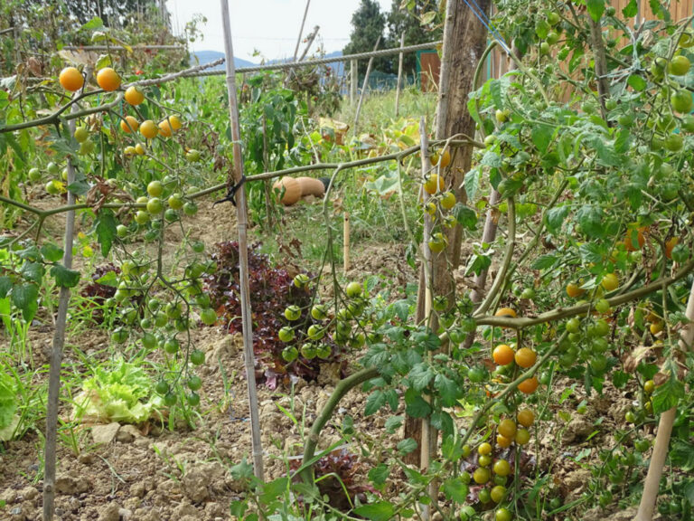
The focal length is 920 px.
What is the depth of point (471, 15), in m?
2.390
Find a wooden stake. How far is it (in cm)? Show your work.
Location: (58, 354)
Opposite edges: (47, 520), (76, 93)
Span in pixels = √((76 - 47)² + (520 - 93)²) = 428 px
Real span ≈ 105.1 cm
Depth = focal length · real span / span in pixels = 920 · 105.1 / 428 = 225.9 cm
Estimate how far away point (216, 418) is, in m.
3.000
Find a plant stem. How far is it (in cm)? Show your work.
Location: (328, 415)
Opposite edges: (299, 474), (367, 367)
Span in pixels = √((367 - 299)² + (474 - 367)²) = 127 px
Real span ≈ 32.4 cm
Depth = focal length · real span / span in pixels = 920 · 32.4 / 127 = 234.7 cm
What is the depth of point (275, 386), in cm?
314.0
